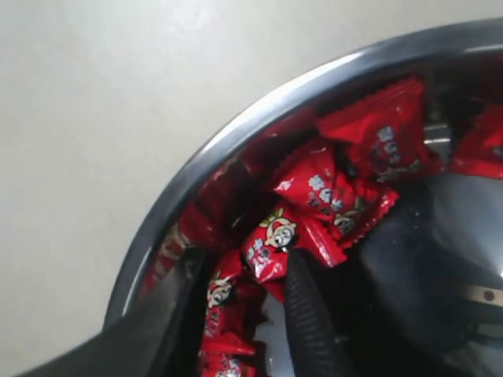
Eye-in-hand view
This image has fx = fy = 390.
how far to the candy at (381, 129) from gripper tips in each direction
(a) left by 1.4 inches / up by 1.8 inches / forward by 0.1 inches (b) right by 1.4 inches / down by 1.8 inches / forward by 0.1 inches (c) left by 1.4 inches / down by 1.8 inches / forward by 0.1 inches (d) right by 1.4 inches / up by 1.8 inches / forward by 0.1 inches
(d) right by 1.4 inches / up by 1.8 inches / forward by 0.1 inches

